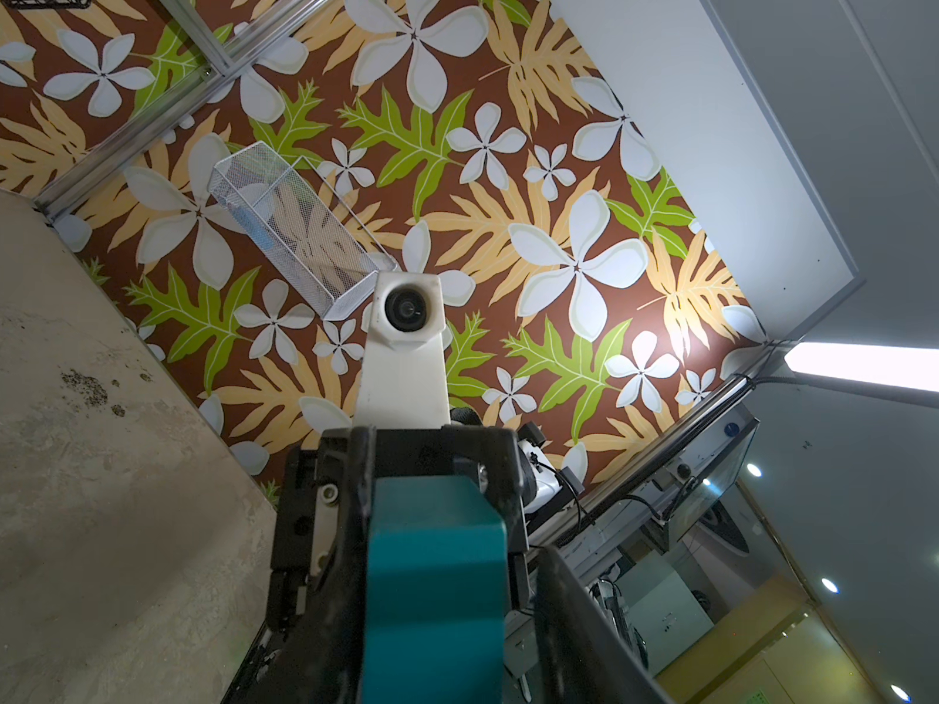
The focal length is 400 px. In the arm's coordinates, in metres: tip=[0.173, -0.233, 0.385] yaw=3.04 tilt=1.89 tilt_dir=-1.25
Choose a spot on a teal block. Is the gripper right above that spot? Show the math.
Teal block: at (437, 597)
Spot straight below the gripper: below the image
Error right in the image ≈ -0.003 m
Error up in the image ≈ -0.011 m (measured parallel to the ground, though from here the point appears above the landing spot)
Image right, in the arm's axes = (cos(yaw), sin(yaw)) = (cos(3.04), sin(3.04)) = (-0.995, 0.101)
Image up, in the arm's axes = (-sin(yaw), cos(yaw)) = (-0.101, -0.995)
Move = error right × image right + error up × image up = -0.003 × (-0.995, 0.101) + (-0.011) × (-0.101, -0.995) = (0.004, 0.011) m
Goal = tip + move = (0.173, -0.233) + (0.004, 0.011) = (0.177, -0.222) m
Distance to move = √(0.004² + 0.011²) = 0.012 m
Lined up (within 0.02 m)? 0.012 < 0.02, so yes
